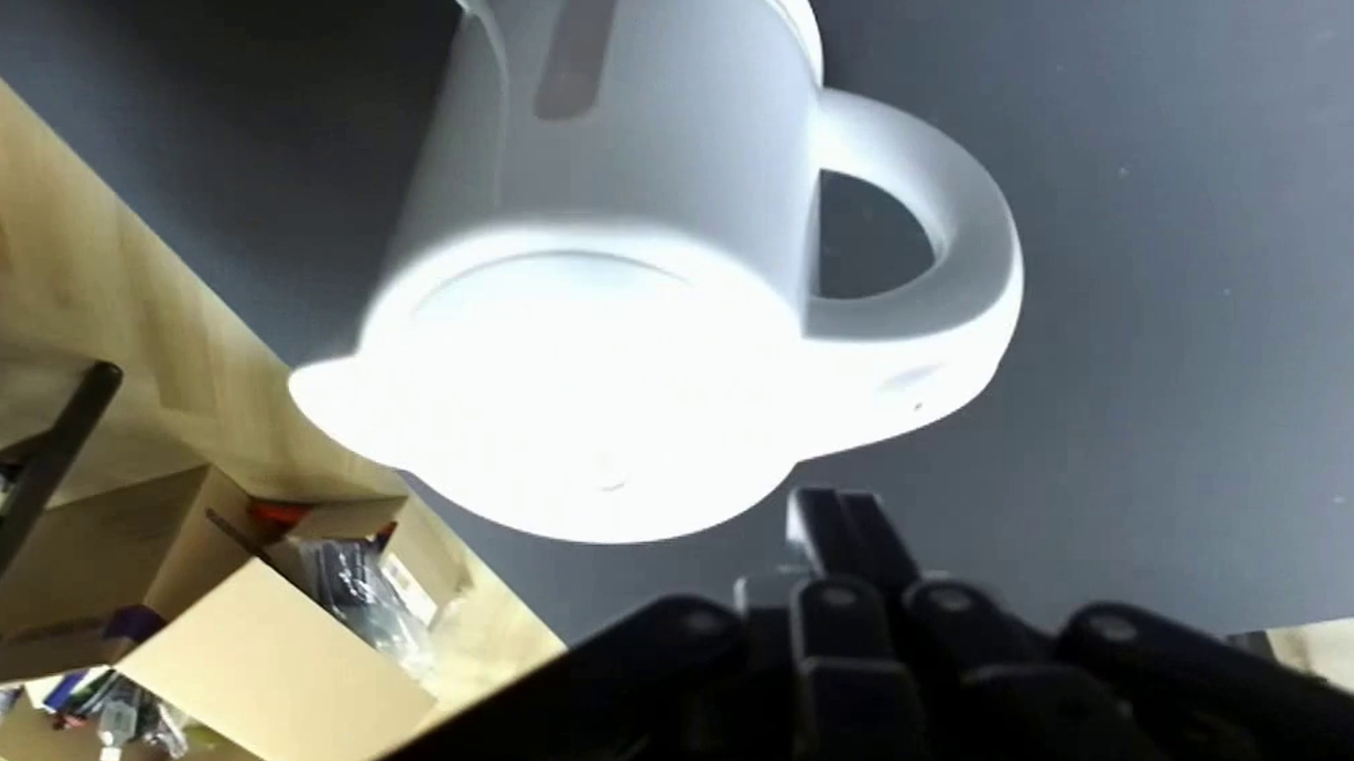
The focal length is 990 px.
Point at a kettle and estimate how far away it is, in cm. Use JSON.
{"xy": [629, 253], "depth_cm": 22.4}
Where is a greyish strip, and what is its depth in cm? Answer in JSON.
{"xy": [574, 54], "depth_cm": 26.3}
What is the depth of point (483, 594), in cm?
209.7
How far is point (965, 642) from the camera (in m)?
0.118
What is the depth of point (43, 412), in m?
1.775
